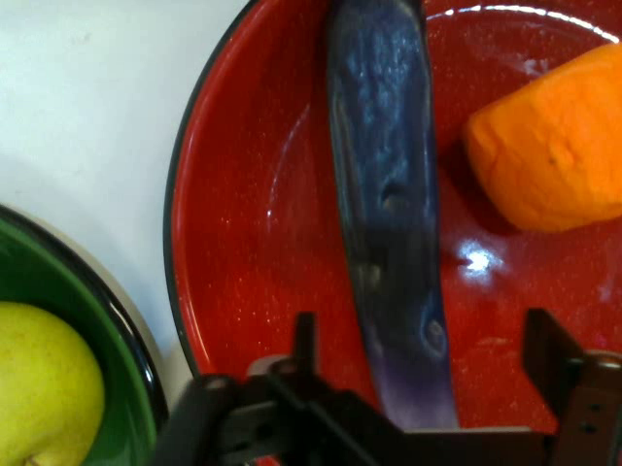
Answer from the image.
| the spot at <341, 358> depth | 0.23 m. |
| estimated depth of the spot at <493, 33> | 0.24 m. |
| the spot at <287, 64> camera depth | 0.22 m. |
